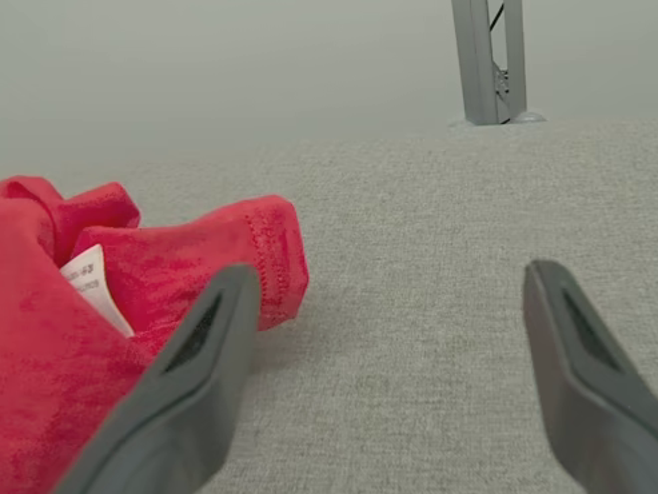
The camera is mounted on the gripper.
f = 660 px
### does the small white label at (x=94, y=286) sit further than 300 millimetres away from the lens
no

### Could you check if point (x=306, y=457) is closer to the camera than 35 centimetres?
yes

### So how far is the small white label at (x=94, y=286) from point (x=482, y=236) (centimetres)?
16.2 centimetres

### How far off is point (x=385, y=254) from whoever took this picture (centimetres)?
29.8 centimetres

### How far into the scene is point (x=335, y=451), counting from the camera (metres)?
0.211 metres

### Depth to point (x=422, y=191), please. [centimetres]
33.8 centimetres

